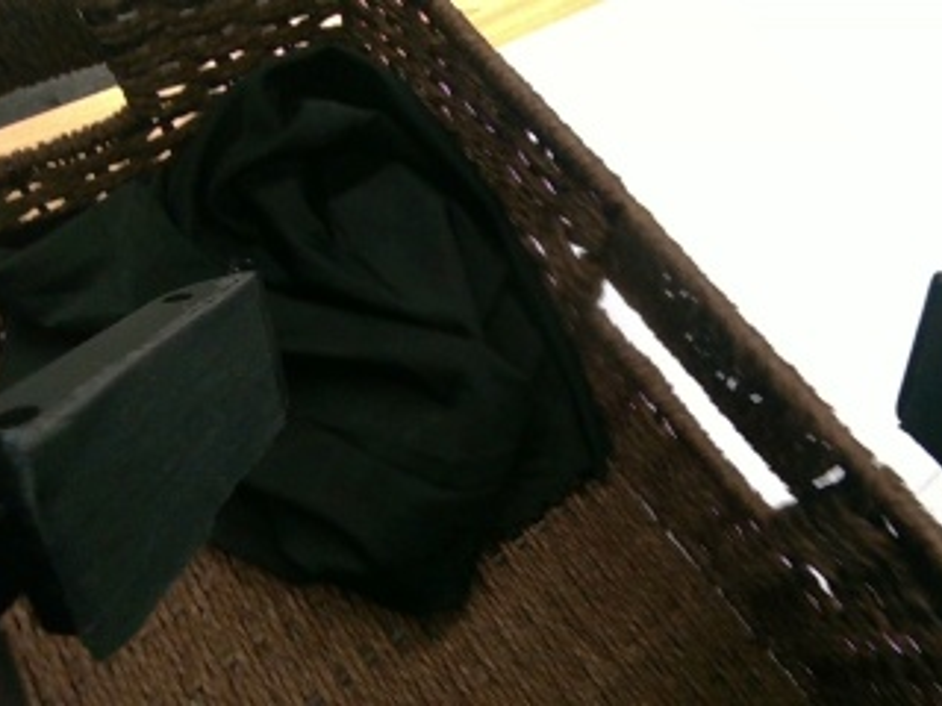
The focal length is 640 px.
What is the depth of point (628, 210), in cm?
16.2
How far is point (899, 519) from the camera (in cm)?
13.2
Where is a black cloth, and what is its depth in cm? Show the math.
Location: (322, 189)
Edge pixels: (166, 168), (453, 603)
Size in the image = √((453 − 166)² + (603 − 168)²) = 521 px
True size ≈ 15.9 cm
Distance from the camera = focal length × true size ÷ size in the image = 640 × 15.9 ÷ 521 = 19.5 cm
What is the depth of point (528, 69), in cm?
34.2
